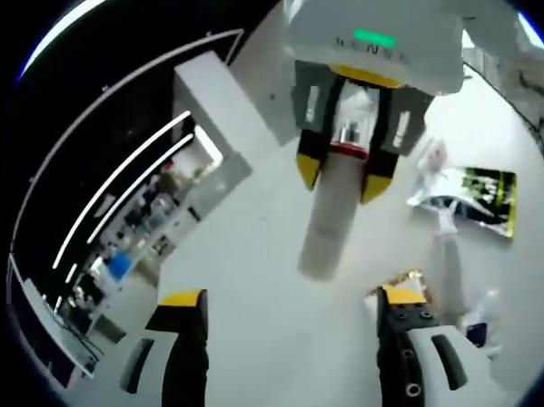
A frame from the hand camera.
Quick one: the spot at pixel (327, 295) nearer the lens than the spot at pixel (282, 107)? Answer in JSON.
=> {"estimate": true}
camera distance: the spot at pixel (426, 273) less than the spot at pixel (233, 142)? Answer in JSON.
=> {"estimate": true}
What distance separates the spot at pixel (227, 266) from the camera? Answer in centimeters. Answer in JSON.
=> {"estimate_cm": 41.2}
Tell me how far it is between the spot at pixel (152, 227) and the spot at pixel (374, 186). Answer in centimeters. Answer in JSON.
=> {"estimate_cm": 352.3}
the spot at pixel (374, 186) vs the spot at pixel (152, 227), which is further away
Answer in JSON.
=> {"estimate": "spot at pixel (152, 227)"}
